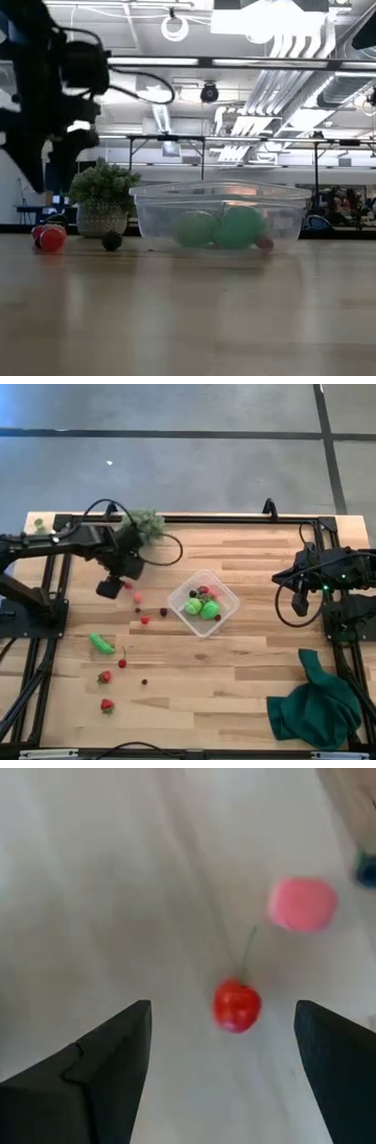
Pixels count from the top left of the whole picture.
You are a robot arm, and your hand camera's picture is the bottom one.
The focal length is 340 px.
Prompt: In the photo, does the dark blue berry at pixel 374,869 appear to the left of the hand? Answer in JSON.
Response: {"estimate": false}

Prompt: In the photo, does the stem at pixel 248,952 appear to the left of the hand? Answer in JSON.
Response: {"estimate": false}

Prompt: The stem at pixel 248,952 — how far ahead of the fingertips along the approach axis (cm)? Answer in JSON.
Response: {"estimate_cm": 6.4}

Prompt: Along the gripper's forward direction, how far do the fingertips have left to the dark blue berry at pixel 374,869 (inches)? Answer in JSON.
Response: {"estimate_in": 2.4}

